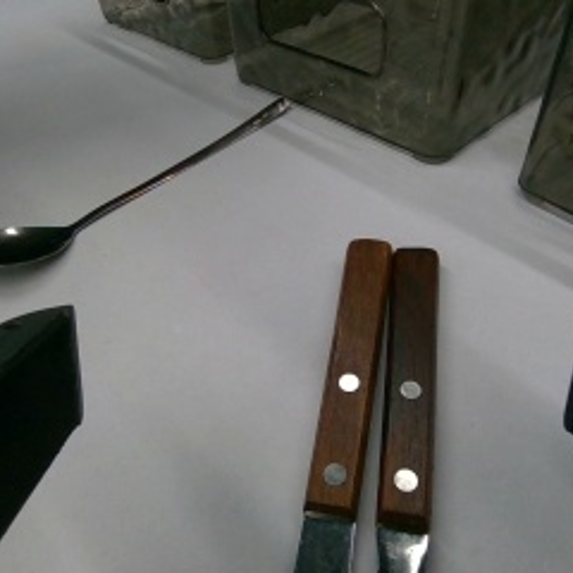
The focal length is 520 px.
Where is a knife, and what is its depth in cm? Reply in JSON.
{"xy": [330, 493], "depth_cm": 12.9}
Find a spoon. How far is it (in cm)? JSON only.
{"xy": [15, 244], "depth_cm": 21.2}
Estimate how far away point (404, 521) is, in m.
0.124
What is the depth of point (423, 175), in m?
0.227
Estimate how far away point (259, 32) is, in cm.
27.2
